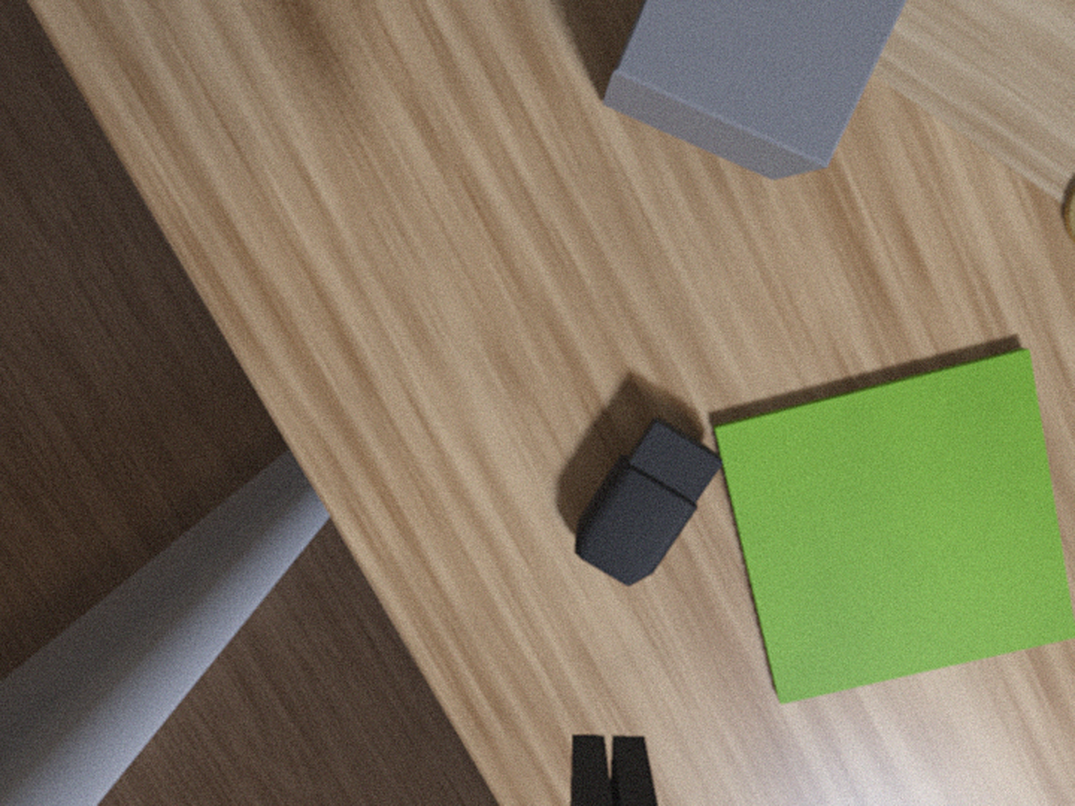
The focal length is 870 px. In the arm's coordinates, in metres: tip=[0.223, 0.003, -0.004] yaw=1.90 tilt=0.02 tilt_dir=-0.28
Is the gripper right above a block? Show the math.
Block: pixel (753, 75)
Spot straight below the gripper: (586, 542)
Gap right in the image ~ 0.026 m
Gap up in the image ~ 0.103 m
Image right, in the arm's axes = (cos(yaw), sin(yaw)) = (cos(1.90), sin(1.90)) = (-0.323, 0.946)
Image up, in the arm's axes = (-sin(yaw), cos(yaw)) = (-0.946, -0.323)
Move = gap right * image right + gap up * image up = 0.026 * (-0.323, 0.946) + 0.103 * (-0.946, -0.323) = (-0.106, -0.009) m
Target = tip + move = (0.223, 0.003) + (-0.106, -0.009) = (0.117, -0.006) m
Distance to move = sqrt((-0.106)**2 + (-0.009)**2) = 0.106 m
Lined up (within 0.02 m)? 0.106 >= 0.02, so no
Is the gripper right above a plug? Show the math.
Plug: pixel (645, 503)
Spot straight below the gripper: (586, 542)
Gap right in the image ~ 0.014 m
Gap up in the image ~ 0.010 m
Image right, in the arm's axes = (cos(yaw), sin(yaw)) = (cos(1.90), sin(1.90)) = (-0.323, 0.946)
Image up, in the arm's axes = (-sin(yaw), cos(yaw)) = (-0.946, -0.323)
Move = gap right * image right + gap up * image up = 0.014 * (-0.323, 0.946) + 0.010 * (-0.946, -0.323) = (-0.014, 0.010) m
Target = tip + move = (0.223, 0.003) + (-0.014, 0.010) = (0.209, 0.013) m
Distance to move = sqrt((-0.014)**2 + 0.010**2) = 0.017 m
Lined up (within 0.02 m)? 0.017 < 0.02, so yes
